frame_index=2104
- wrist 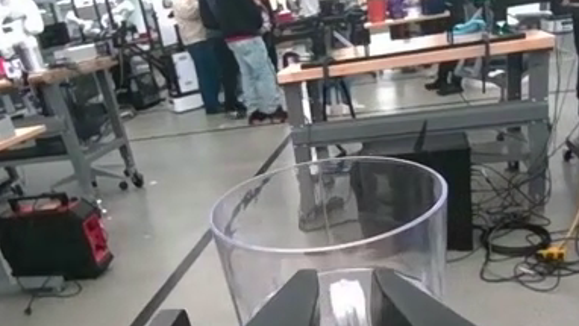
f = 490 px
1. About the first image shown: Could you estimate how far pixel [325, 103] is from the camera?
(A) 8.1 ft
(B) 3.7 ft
A
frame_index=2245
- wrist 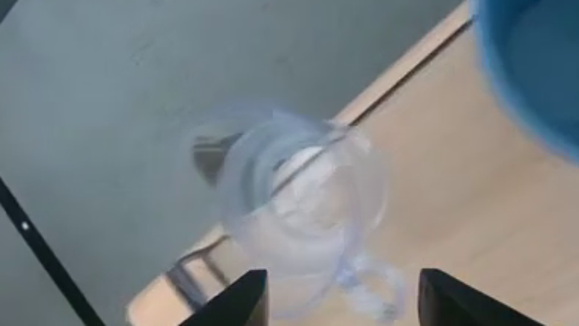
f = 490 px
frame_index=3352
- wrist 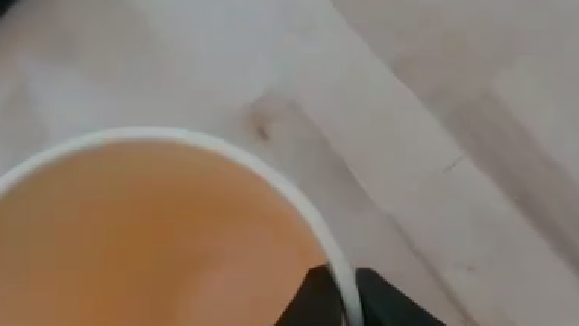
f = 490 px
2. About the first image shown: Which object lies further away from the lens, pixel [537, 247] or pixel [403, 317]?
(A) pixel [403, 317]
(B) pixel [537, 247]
B
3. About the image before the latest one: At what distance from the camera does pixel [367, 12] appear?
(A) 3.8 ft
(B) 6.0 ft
A
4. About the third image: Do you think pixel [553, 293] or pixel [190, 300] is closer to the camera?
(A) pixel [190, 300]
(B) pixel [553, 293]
A
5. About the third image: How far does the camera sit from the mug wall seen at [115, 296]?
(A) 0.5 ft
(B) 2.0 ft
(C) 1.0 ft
A
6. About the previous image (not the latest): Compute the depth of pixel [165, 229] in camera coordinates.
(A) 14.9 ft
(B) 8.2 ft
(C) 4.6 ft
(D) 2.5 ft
C
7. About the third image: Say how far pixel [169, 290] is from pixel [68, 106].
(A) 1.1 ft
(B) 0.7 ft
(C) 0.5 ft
B
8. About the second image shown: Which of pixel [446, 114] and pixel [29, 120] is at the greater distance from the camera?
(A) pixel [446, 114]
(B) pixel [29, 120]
B
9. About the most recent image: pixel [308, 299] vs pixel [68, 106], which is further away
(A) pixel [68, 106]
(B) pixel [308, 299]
A
